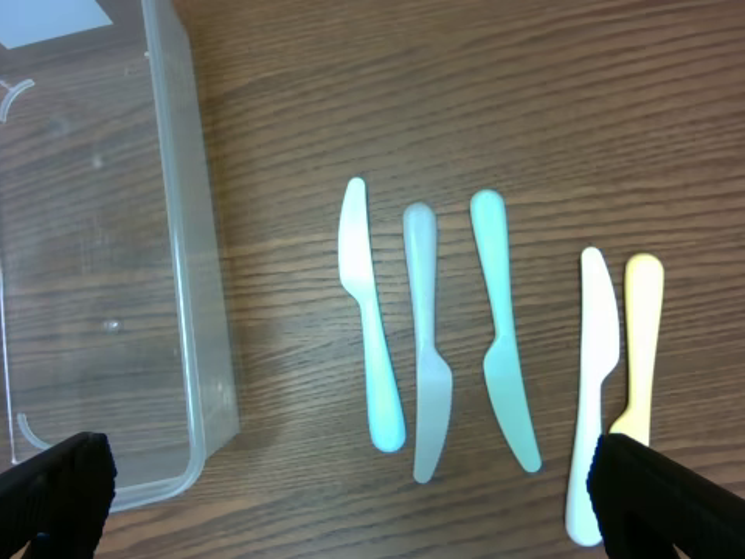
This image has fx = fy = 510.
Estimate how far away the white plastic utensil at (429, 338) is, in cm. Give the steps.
Physical span ~ 16.6 cm
Edge pixels: (424, 205), (434, 467)
Span in the image = sqrt((434 - 424)**2 + (467 - 205)**2) = 262 px
Distance from the camera = focal length * physical span / span in the image = 510 * 16.6 / 262 = 32.3 cm
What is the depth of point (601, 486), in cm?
9.1
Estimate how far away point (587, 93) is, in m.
0.333
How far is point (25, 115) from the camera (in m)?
0.376
